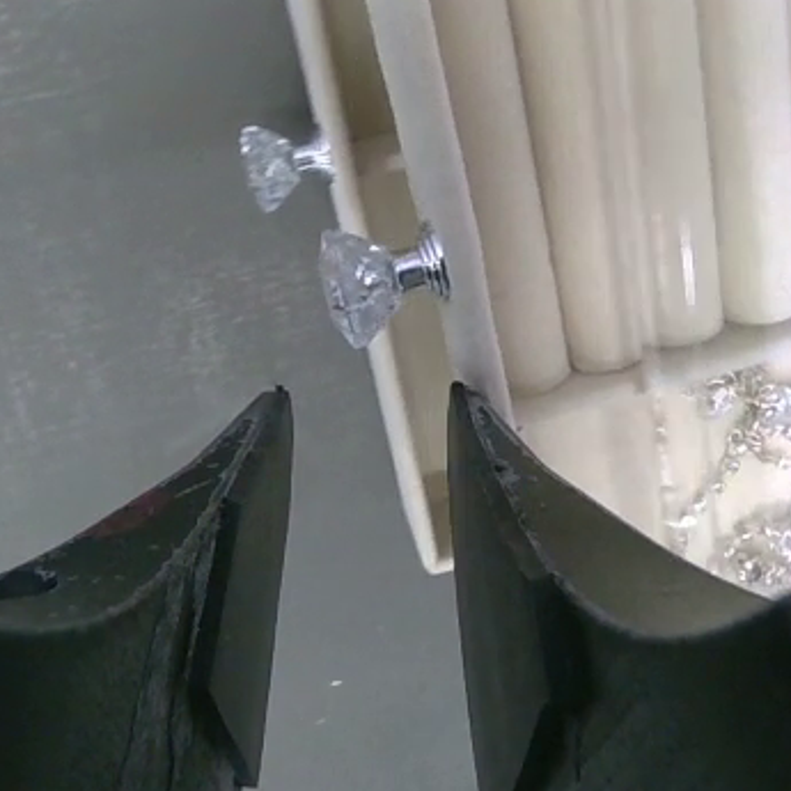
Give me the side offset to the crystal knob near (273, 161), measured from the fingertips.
2.5 cm to the left
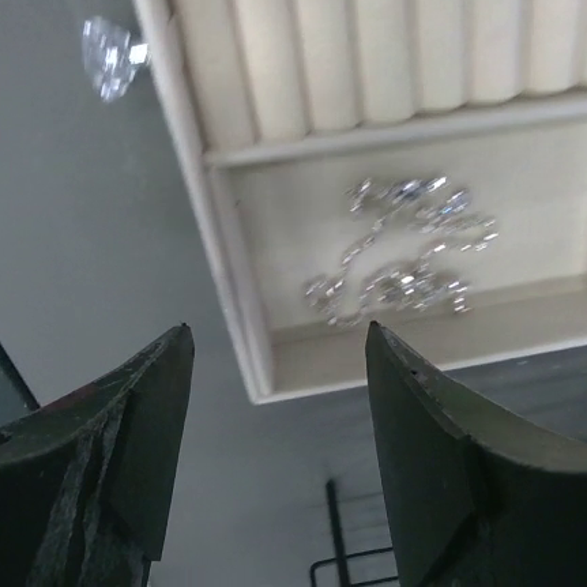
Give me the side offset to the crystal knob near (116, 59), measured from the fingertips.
4.6 cm to the left
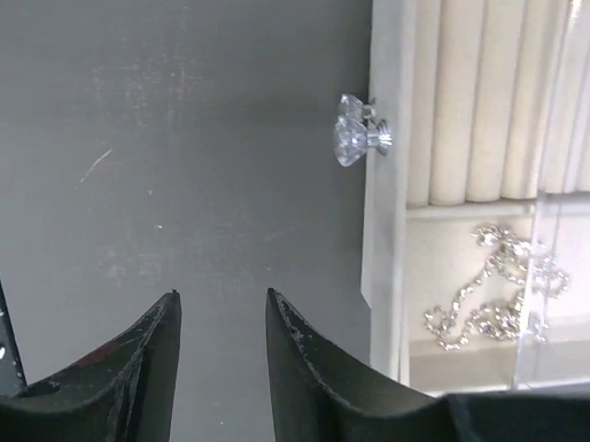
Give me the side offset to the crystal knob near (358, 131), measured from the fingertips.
5.0 cm to the right
